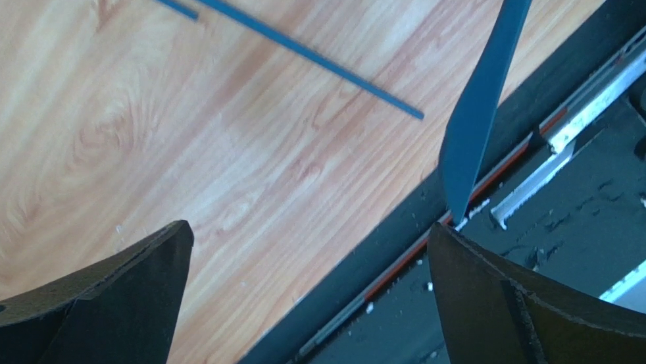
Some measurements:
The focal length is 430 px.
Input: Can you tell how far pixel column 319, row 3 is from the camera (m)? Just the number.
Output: 0.232
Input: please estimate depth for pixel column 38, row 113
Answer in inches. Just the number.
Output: 9.6
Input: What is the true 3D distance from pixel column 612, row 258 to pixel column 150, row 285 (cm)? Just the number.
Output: 30.1
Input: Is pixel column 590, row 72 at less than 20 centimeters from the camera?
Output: No
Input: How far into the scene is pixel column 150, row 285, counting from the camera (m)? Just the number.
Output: 0.110
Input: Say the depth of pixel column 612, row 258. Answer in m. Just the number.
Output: 0.291
